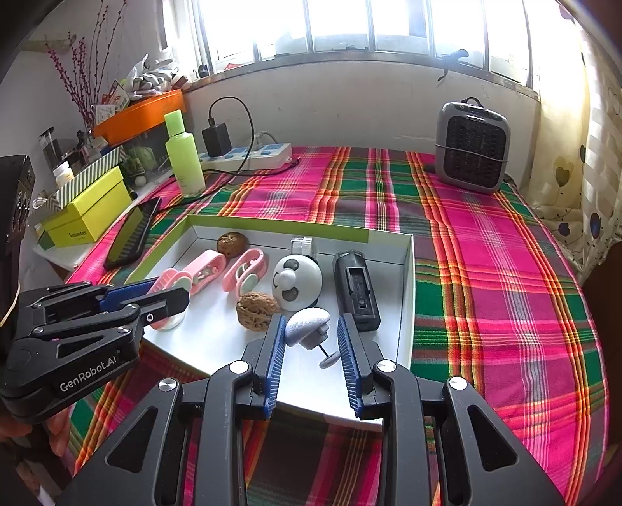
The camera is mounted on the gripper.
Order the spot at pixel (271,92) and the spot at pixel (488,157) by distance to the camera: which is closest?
spot at pixel (488,157)

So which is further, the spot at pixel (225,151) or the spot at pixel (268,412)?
spot at pixel (225,151)

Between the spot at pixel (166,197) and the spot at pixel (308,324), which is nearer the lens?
spot at pixel (308,324)

